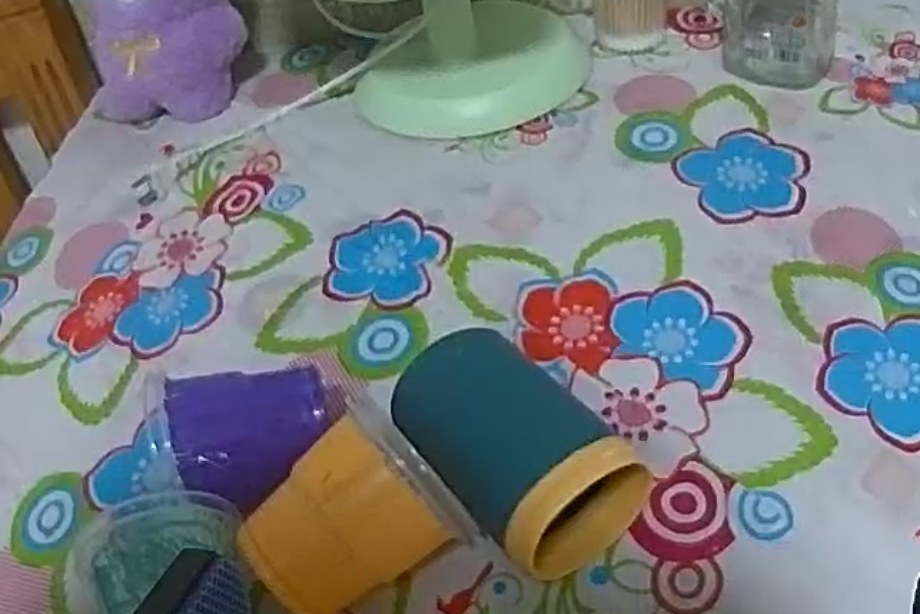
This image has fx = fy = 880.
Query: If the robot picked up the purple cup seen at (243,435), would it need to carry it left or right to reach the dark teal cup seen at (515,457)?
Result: right
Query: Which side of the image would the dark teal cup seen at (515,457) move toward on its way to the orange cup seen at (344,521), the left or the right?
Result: left
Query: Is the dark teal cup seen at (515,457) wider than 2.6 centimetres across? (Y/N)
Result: Y
